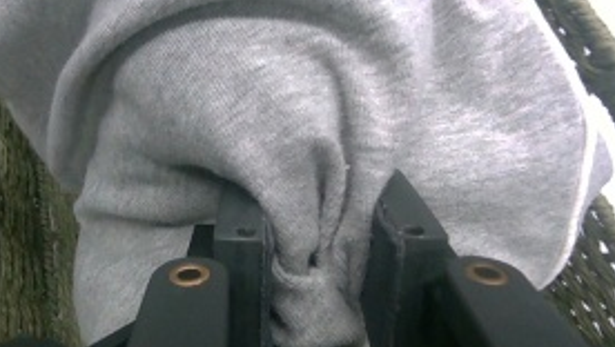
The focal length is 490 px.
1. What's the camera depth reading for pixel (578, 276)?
23.4 centimetres.
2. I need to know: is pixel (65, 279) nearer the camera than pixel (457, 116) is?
No.
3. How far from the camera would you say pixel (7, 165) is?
22.1 centimetres.
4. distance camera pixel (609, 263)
21.4 centimetres.
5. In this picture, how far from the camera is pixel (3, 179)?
21.3 centimetres.
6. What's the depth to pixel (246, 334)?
7.7 centimetres.
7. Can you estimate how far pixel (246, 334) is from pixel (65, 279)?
19.5 centimetres.
